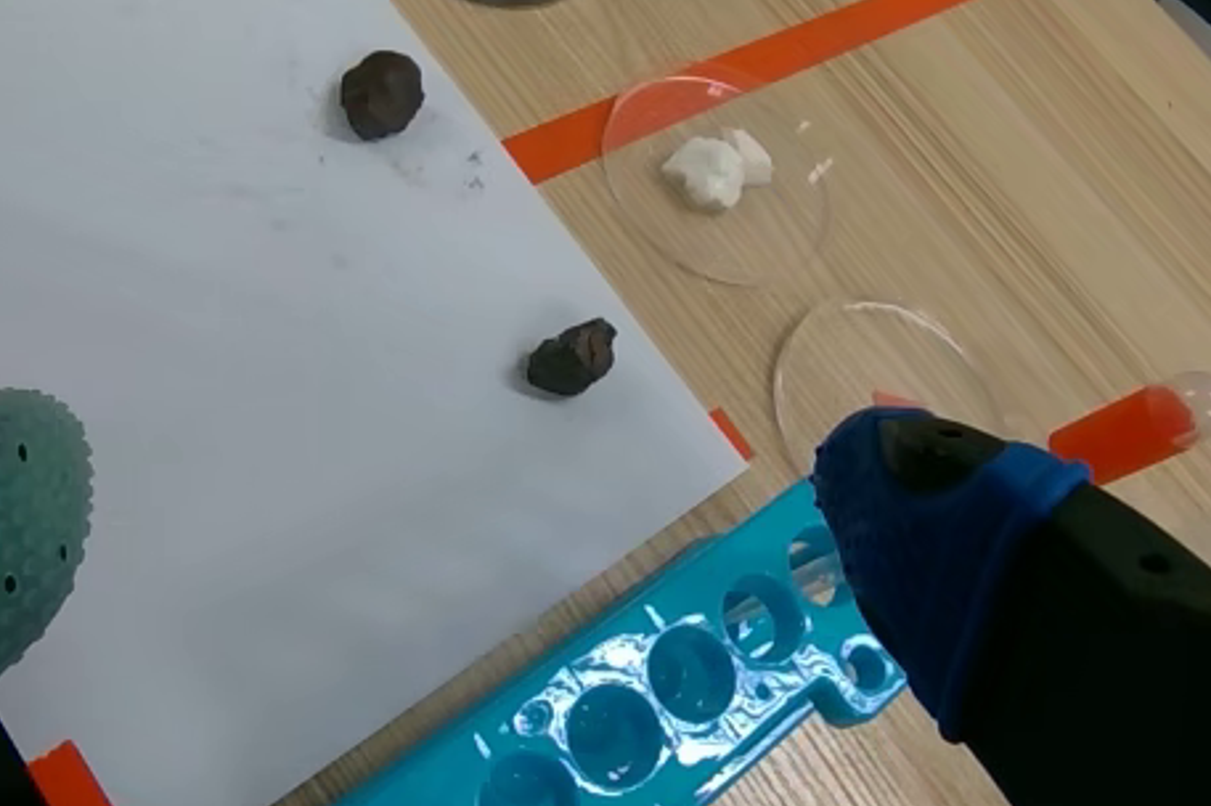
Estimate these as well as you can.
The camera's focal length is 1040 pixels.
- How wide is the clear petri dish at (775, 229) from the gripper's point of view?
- Approx. 9.0 cm
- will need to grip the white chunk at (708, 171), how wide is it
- Approx. 2.8 cm
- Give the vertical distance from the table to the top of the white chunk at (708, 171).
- Approx. 1.7 cm
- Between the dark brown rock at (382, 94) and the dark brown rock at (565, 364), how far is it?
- Approx. 10.4 cm
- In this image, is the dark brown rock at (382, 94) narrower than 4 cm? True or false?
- True
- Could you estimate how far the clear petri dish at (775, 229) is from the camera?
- Approx. 37.8 cm
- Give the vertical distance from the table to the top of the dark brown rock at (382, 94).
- Approx. 2.1 cm
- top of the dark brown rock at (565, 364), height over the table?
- Approx. 2.1 cm
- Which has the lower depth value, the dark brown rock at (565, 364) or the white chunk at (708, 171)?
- The dark brown rock
